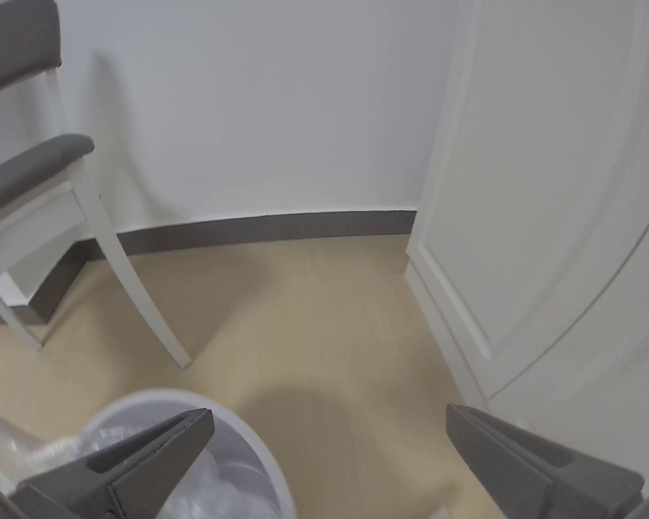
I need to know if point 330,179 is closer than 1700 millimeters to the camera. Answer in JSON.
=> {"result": true}
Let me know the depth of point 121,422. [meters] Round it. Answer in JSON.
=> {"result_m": 0.17}
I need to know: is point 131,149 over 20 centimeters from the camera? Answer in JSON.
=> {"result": true}
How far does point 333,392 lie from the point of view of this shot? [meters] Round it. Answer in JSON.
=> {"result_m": 0.43}
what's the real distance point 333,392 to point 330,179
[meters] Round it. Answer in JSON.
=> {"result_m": 0.55}
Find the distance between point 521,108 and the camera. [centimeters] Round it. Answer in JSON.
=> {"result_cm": 25}
